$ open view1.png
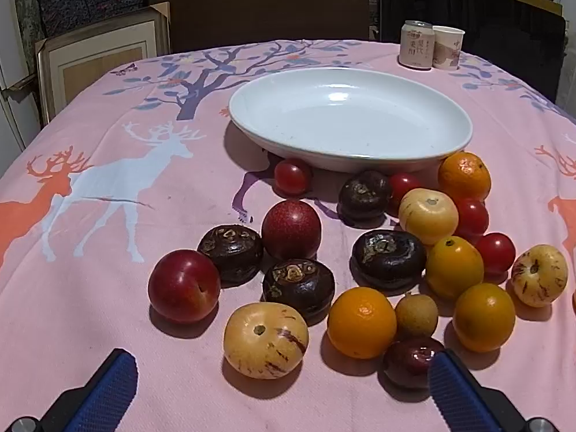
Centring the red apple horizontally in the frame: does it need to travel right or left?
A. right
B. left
A. right
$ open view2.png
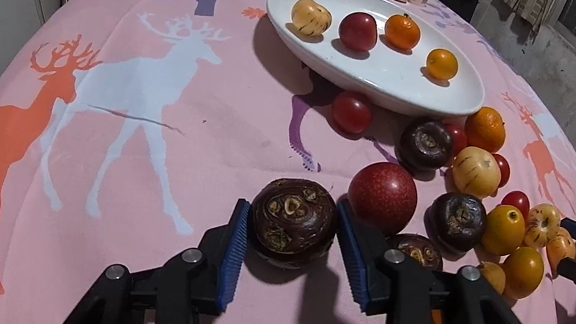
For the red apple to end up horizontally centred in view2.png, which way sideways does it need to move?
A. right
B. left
B. left
